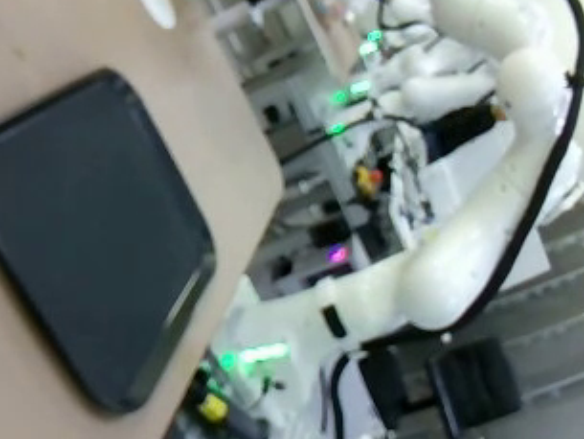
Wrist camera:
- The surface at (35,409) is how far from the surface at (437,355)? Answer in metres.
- about 3.781 m
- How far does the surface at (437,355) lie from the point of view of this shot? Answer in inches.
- about 159.0 in
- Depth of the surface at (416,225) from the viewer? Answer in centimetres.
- about 278.5 cm
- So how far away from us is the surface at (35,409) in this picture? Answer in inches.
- about 18.3 in
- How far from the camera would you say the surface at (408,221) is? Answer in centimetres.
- about 274.2 cm
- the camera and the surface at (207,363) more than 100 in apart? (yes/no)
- no
